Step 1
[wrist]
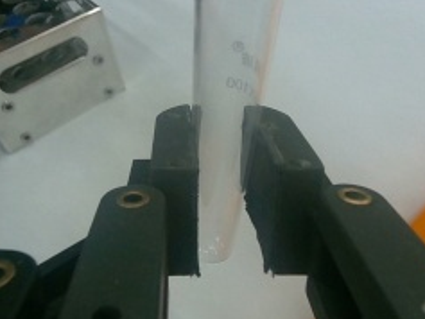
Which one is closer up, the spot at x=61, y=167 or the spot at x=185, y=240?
spot at x=185, y=240
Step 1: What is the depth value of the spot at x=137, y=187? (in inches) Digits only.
3.0
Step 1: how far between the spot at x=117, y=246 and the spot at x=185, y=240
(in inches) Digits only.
0.9
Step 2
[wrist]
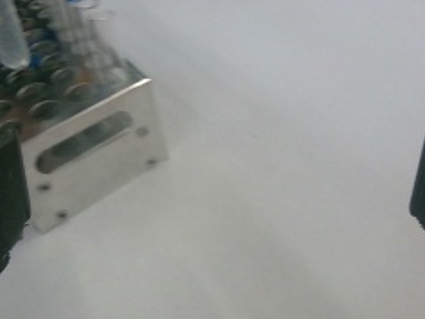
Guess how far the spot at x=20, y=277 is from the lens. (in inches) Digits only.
9.2
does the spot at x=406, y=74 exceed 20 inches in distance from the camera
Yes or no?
no
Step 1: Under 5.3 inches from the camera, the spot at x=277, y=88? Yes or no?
no
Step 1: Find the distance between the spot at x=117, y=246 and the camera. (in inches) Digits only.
2.4
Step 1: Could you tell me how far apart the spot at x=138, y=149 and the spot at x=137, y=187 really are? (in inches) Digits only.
7.7
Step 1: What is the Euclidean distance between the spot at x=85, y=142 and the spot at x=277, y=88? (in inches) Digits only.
5.8
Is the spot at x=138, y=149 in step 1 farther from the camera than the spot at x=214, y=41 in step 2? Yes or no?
no
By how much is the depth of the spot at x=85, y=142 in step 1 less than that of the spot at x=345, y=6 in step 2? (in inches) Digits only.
4.9
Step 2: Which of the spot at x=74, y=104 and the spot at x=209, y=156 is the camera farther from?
spot at x=209, y=156
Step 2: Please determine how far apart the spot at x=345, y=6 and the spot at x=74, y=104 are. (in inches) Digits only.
12.2
